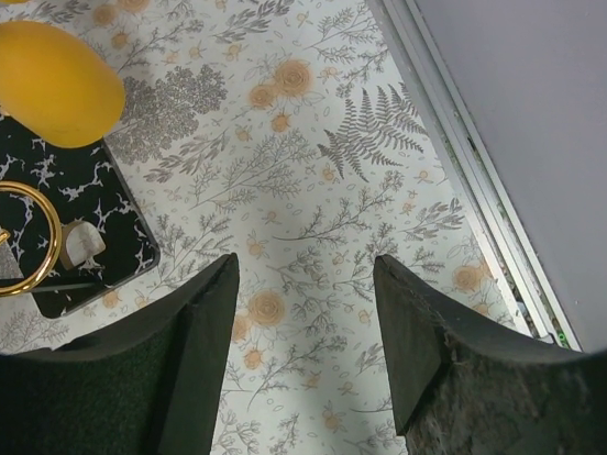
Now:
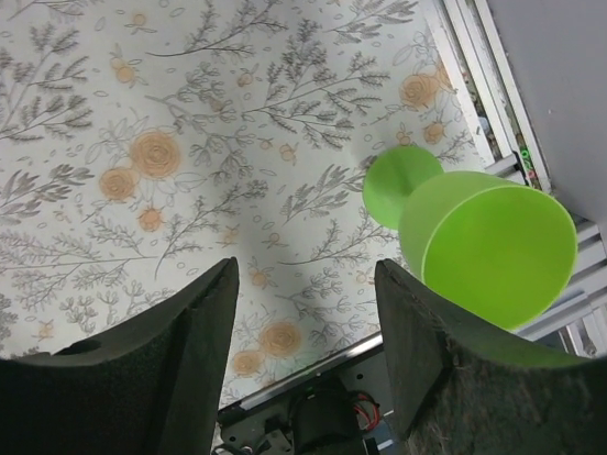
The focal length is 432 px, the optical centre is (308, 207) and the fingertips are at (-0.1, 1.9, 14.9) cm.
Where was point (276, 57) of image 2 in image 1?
[362, 247]
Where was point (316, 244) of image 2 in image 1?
[382, 396]
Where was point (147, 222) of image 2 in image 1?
[250, 361]
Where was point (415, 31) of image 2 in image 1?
[463, 235]
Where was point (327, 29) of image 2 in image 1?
[399, 230]
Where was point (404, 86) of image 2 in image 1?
[455, 273]
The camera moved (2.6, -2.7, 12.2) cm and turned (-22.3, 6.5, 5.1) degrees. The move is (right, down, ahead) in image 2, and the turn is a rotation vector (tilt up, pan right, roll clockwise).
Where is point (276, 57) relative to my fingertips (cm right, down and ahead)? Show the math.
In image 1: (362, 247)
Lens distortion: small
Without the rotation = (362, 247) rotated by (22.3, -6.5, -5.1) degrees = (309, 72)
Disparity in x = 309 - 276 = 33 px
Pixels from centre = 309 - 308 = 1 px
Depth = (focal length * move right - pixels from centre * move ahead) / disparity = (432 * 2.6 - 1 * 12.2) / 33 = (1123.2 - 12.2) / 33 = 1111 / 33 = 33.7 cm
Right of the camera = (x - centre x) * depth / focal length = (276 - 308) * 33.7 / 432 = -2.5 cm
Down from the camera = (y - centre y) * depth / focal length = (57 - 207) * 33.7 / 432 = -11.7 cm
Offset = (right, down, depth) - fingertips = (-2.5, -11.7, 33.7) - (-0.1, 1.9, 14.9) = (-2.4, -13.6, 18.8) cm
Between the fingers? no
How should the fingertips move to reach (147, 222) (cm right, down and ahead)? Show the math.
In image 1: (250, 361)
Lens distortion: small
Without the rotation = (250, 361) rotated by (22.3, -6.5, -5.1) degrees = (210, 195)
Disparity in x = 210 - 147 = 63 px
Pixels from centre = 210 - 308 = -98 px
Depth = (focal length * move right - pixels from centre * move ahead) / disparity = (432 * 2.6 - (-98) * 12.2) / 63 = (1123.2 - (-1195.6)) / 63 = 2318.8 / 63 = 36.8 cm
Right of the camera = (x - centre x) * depth / focal length = (147 - 308) * 36.8 / 432 = -13.7 cm
Down from the camera = (y - centre y) * depth / focal length = (222 - 207) * 36.8 / 432 = 1.3 cm
Offset = (right, down, depth) - fingertips = (-13.7, 1.3, 36.8) - (-0.1, 1.9, 14.9) = (-13.6, -0.6, 21.9) cm
Between the fingers? no
